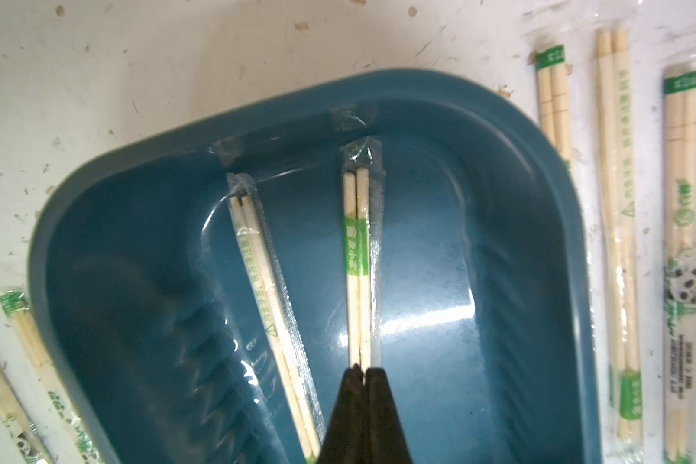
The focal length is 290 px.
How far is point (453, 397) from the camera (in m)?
0.16
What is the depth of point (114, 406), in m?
0.10
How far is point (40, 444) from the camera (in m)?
0.19
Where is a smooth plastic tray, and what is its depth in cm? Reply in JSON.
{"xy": [145, 307], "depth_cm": 11.8}
